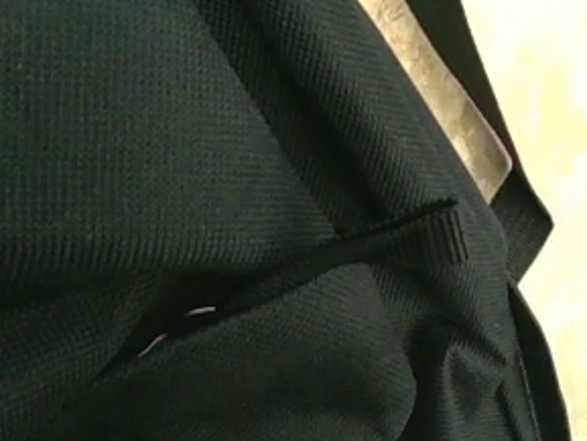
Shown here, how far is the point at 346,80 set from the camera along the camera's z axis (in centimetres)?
17.8

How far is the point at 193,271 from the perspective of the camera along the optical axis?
16.5 cm

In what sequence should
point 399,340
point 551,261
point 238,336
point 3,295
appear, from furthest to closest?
point 551,261 → point 399,340 → point 238,336 → point 3,295

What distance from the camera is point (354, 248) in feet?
0.625

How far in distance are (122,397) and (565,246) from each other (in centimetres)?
26.7

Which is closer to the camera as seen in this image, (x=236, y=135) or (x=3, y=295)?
(x=3, y=295)

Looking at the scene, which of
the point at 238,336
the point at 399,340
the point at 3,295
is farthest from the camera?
the point at 399,340

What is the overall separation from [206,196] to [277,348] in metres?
0.033

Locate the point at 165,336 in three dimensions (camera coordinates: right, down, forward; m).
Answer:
(-0.023, 0.022, 0.164)

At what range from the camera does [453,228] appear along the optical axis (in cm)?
19.3

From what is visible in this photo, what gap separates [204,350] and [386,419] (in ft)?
0.194

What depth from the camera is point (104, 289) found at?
0.506ft

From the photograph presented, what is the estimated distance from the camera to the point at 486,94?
313 mm

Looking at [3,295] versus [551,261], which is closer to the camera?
[3,295]

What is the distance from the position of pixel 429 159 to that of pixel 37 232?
8.9cm

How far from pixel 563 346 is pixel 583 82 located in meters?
0.117

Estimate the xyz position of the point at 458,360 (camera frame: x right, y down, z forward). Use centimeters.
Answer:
(4.1, 3.5, 21.6)

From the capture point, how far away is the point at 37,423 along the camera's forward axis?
5.79 inches

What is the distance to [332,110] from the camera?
181 millimetres

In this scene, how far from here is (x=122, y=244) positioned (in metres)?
0.152

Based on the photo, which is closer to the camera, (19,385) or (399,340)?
(19,385)

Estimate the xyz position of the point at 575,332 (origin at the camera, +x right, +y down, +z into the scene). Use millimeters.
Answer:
(131, 52, 393)

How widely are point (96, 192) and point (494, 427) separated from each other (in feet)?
0.433
